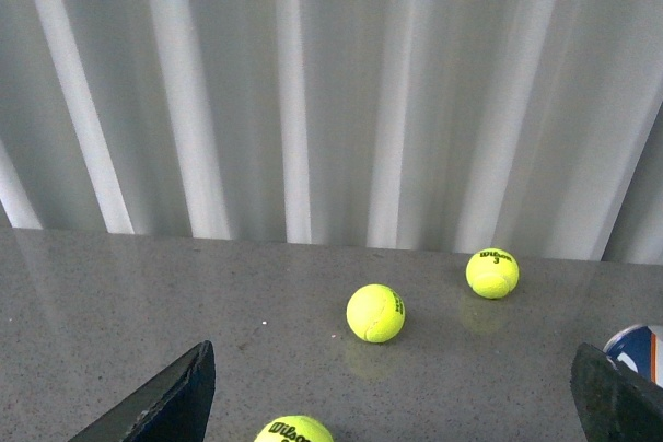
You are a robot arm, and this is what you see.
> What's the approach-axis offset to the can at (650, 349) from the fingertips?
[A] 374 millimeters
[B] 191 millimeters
[B] 191 millimeters
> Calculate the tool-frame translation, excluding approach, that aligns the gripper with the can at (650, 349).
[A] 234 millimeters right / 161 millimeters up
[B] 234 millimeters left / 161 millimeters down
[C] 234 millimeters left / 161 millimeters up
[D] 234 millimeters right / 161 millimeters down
[D] 234 millimeters right / 161 millimeters down
